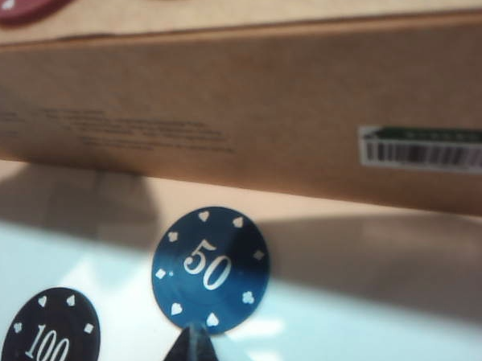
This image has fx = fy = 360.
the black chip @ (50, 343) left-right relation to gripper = left
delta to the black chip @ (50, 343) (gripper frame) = left: 50 mm, down: 26 mm, forward: 13 mm
